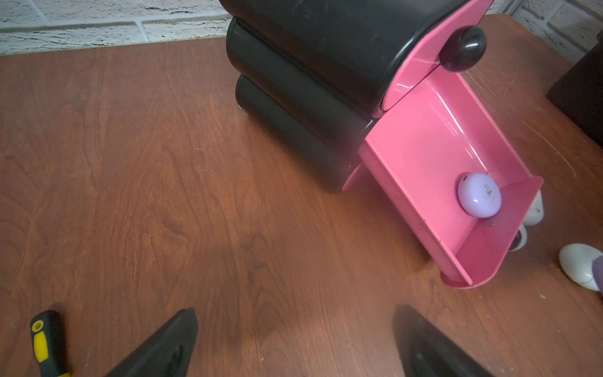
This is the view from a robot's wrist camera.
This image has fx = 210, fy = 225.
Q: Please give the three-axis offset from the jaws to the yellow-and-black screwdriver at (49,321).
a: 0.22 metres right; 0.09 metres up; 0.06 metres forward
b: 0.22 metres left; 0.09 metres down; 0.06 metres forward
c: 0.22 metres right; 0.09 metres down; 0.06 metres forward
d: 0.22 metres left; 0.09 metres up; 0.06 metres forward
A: b: 0.22 metres left; 0.09 metres down; 0.06 metres forward
